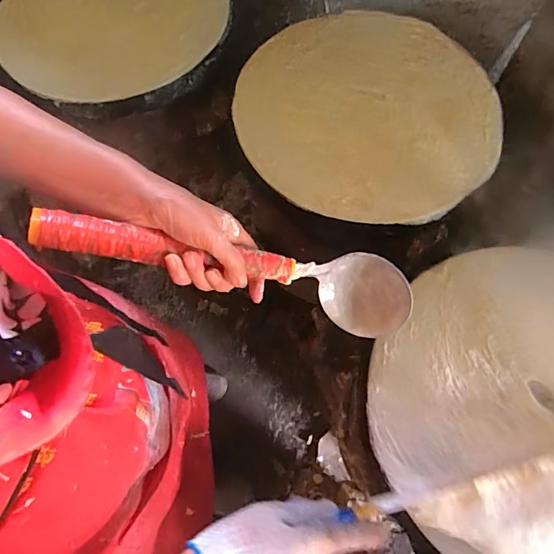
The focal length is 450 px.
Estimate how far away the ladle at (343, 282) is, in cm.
41.4
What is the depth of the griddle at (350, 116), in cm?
67.0
